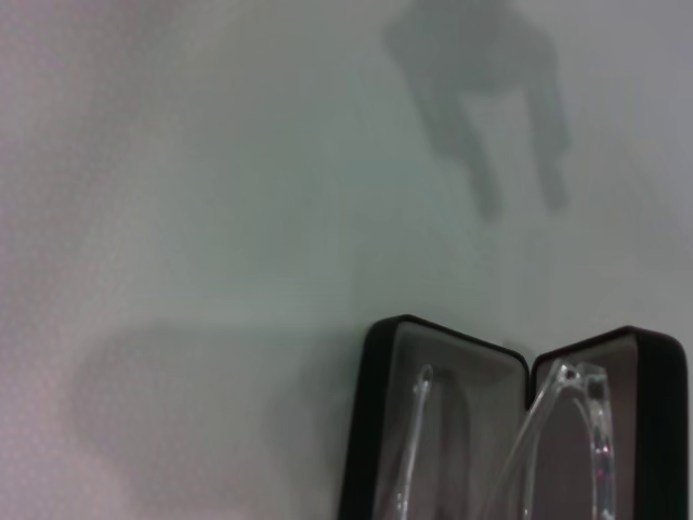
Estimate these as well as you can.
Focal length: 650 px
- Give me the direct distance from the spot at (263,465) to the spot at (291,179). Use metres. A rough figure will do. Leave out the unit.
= 0.09
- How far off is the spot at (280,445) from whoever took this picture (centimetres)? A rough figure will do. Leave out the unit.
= 19
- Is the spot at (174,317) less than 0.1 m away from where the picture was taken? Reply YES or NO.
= NO.
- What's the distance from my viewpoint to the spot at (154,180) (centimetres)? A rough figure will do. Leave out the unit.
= 18
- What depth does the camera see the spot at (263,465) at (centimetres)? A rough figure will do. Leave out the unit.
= 19
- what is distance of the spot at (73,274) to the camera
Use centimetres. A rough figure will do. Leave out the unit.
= 17
